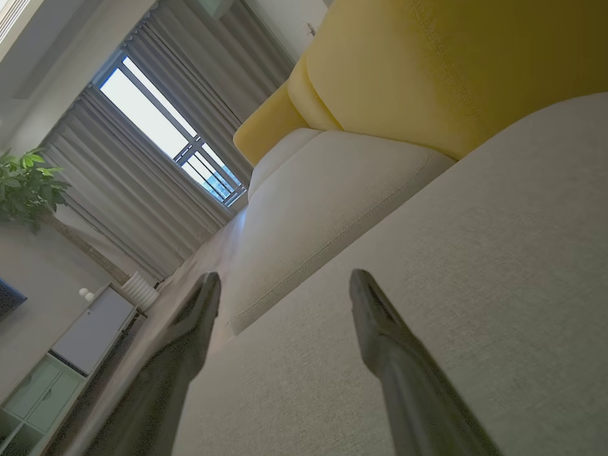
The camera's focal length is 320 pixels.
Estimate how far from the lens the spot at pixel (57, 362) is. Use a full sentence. The z-distance from the camera to the spot at pixel (57, 362) is 6.4 feet.
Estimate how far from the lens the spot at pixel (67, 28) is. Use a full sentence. The z-distance from the camera to the spot at pixel (67, 28) is 9.4 feet.
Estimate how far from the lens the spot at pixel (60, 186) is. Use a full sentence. The z-distance from the camera to the spot at pixel (60, 186) is 9.2 feet.
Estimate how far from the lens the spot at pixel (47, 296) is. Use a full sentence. The z-distance from the camera to the spot at pixel (47, 296) is 8.5 feet.
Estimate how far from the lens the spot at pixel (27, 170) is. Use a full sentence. The z-distance from the camera to the spot at pixel (27, 170) is 9.1 feet.
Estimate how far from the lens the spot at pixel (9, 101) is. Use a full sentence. The z-distance from the camera to the spot at pixel (9, 101) is 9.5 feet.
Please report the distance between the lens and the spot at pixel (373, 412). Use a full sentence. The spot at pixel (373, 412) lies at roughly 0.7 feet from the camera.
